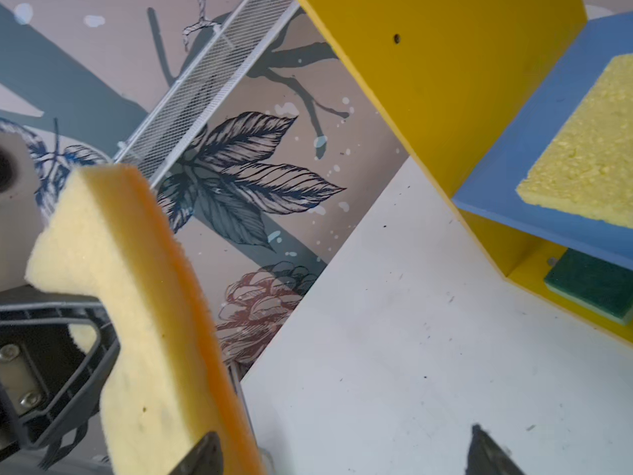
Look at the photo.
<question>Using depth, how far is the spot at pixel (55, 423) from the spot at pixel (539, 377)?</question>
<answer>35.5 cm</answer>
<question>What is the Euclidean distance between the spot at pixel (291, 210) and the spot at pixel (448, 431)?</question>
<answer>46.1 cm</answer>
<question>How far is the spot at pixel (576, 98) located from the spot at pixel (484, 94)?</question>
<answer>7.1 cm</answer>
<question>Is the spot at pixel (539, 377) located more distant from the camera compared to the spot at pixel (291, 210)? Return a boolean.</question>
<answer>False</answer>
